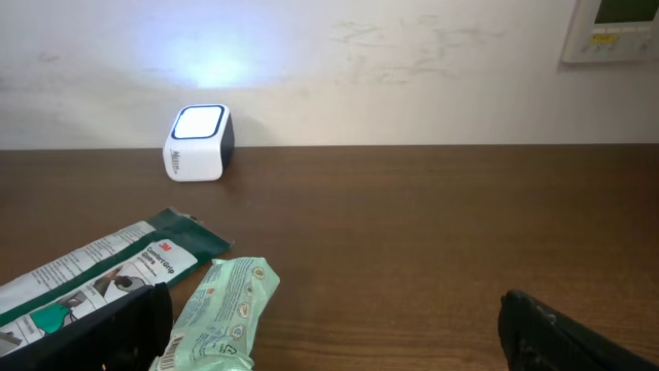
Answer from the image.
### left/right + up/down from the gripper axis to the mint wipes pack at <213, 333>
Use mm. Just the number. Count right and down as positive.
-83, 129

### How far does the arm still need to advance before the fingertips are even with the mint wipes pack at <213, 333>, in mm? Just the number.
103

